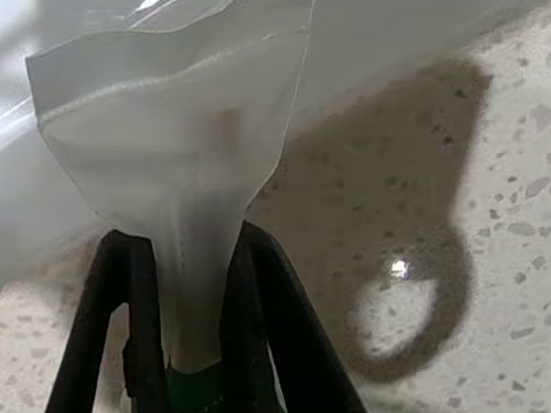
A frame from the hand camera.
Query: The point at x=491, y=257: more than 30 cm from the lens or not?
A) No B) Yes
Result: A)
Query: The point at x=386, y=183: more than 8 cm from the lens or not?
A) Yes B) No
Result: A)
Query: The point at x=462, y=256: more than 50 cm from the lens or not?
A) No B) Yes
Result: A)
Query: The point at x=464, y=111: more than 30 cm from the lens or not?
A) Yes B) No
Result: B)
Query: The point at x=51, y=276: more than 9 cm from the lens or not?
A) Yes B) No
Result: A)
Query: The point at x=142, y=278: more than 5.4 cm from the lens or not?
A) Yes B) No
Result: A)
